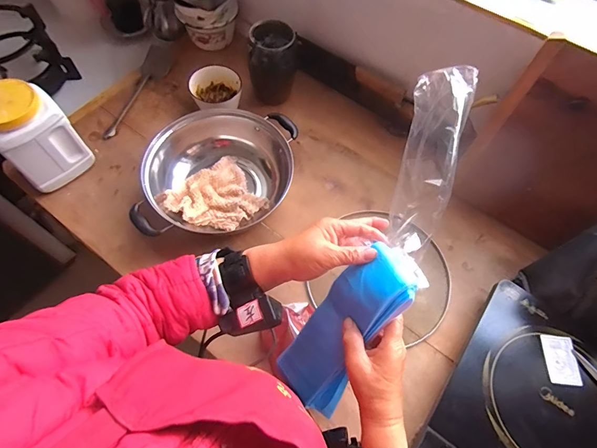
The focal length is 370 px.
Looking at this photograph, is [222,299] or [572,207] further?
[572,207]

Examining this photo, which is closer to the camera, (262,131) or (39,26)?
(262,131)

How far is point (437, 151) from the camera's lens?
42.6 cm

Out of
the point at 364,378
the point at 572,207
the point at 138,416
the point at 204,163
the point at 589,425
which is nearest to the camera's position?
the point at 138,416

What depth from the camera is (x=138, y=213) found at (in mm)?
623

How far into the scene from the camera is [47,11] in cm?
103.4

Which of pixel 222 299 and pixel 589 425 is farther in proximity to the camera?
pixel 589 425

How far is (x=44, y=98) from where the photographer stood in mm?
604

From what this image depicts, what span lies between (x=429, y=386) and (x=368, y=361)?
0.276 m

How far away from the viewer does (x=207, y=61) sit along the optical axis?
861 millimetres

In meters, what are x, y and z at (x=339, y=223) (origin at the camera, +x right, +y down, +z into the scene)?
(0.047, -0.001, 0.421)

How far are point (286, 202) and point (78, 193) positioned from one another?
0.409 metres

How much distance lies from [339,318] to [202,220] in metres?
0.376

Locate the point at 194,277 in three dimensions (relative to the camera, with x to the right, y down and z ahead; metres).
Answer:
(-0.115, 0.059, 0.406)

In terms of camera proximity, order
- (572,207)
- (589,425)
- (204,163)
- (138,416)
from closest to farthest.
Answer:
(138,416)
(589,425)
(572,207)
(204,163)

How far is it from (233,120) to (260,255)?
41.1 cm

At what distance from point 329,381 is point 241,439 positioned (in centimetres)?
22.5

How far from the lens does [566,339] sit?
58.1 centimetres

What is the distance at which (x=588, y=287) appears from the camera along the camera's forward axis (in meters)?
0.577

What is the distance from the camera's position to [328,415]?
47.9 cm

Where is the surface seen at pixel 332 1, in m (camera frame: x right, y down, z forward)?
(0.084, -0.548, 0.908)

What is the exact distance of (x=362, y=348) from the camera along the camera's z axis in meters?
0.391

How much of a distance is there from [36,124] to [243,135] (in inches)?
13.71
